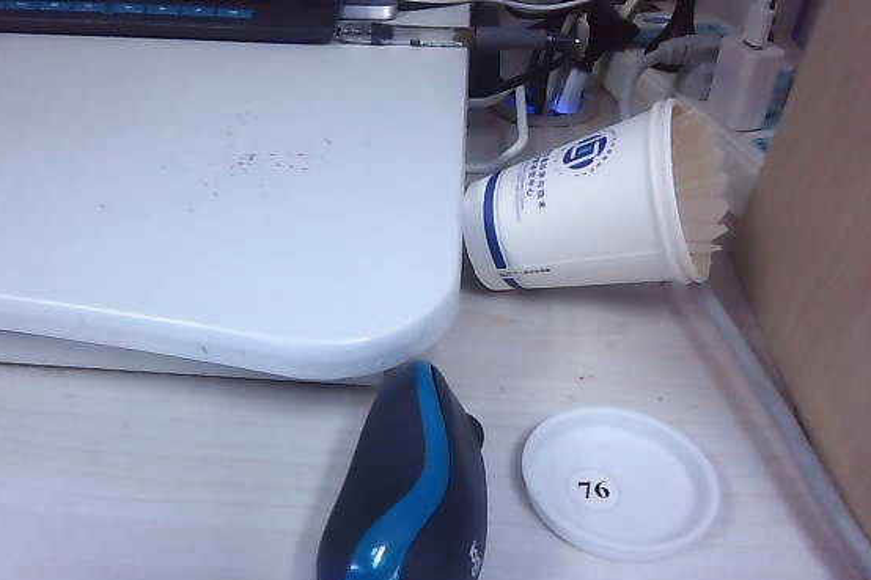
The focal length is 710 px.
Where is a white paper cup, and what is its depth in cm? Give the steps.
Position in the image: (595, 198)
Opposite edges: (598, 129), (605, 283)
Apparent size = √((605 - 598)² + (283 - 129)²) = 154 px
Actual size ≈ 6.3 cm
Distance = focal length · actual size / apparent size = 710 · 6.3 / 154 = 29.0 cm
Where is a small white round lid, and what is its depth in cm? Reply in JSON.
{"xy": [621, 483], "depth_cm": 26.2}
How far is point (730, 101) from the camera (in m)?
0.395
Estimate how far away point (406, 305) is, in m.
0.256
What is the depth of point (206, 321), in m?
0.250
